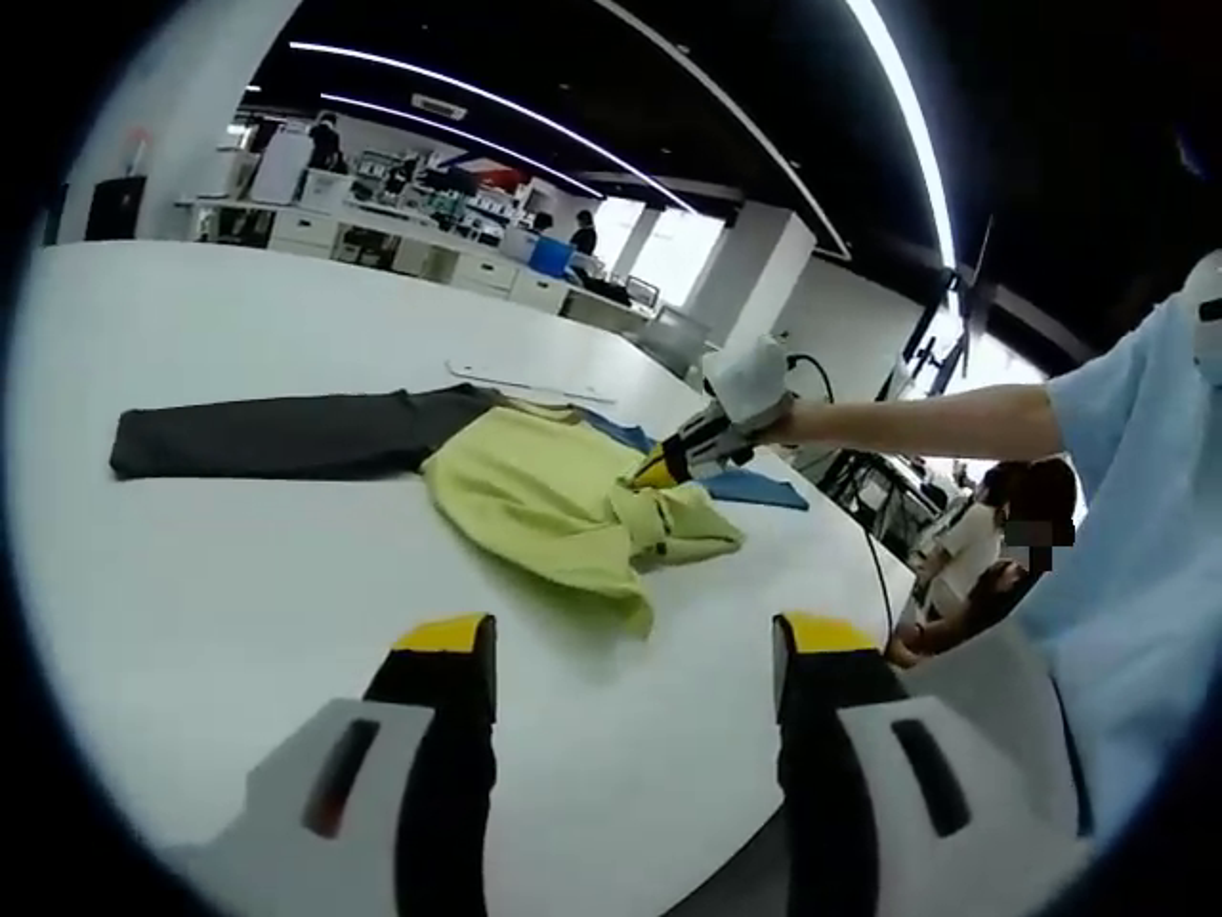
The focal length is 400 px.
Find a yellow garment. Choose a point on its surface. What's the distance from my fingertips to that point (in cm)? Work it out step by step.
Where the fingertips would meet: at (622, 605), depth ≈ 12.4 cm
Yellow garment: at (527, 486), depth ≈ 35.2 cm
Ahead = object depth − fingertip depth = 35.2 − 12.4 = 22.8 cm
Right of the fingertips ≈ -8.9 cm
Down from the fingertips ≈ -1.8 cm
Total distance = √(ahead² + right² + down²) = √(22.8² + (-8.9)² + (-1.8)²) = 24.5 cm
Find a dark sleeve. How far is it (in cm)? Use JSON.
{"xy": [333, 438], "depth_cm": 27.0}
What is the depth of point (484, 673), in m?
0.09
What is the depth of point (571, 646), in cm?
23.1
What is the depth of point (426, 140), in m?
4.31
